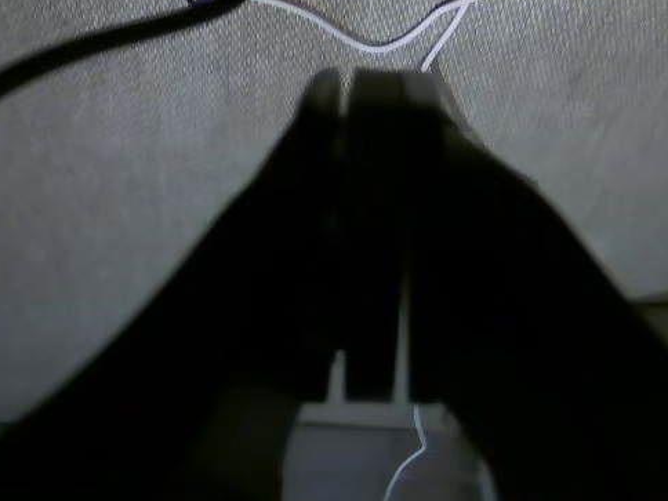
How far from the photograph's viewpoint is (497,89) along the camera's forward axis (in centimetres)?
83.8

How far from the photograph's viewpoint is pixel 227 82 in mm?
845

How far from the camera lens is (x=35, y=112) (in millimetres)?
899

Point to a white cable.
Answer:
(440,10)

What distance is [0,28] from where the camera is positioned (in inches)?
31.32

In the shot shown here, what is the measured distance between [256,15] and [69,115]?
27.6 centimetres

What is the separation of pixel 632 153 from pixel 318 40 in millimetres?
428

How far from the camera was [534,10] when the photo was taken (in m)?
0.749

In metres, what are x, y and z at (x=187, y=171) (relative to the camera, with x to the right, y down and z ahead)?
(-0.185, -0.102, 0.975)

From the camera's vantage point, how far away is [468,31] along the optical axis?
0.772 metres

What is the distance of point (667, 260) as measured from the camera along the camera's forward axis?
1.117 m

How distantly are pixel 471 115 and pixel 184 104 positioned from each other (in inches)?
13.16

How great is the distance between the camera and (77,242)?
3.645 feet

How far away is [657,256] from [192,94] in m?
0.712

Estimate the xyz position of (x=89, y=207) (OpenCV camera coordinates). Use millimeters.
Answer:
(-327, -60, 1042)
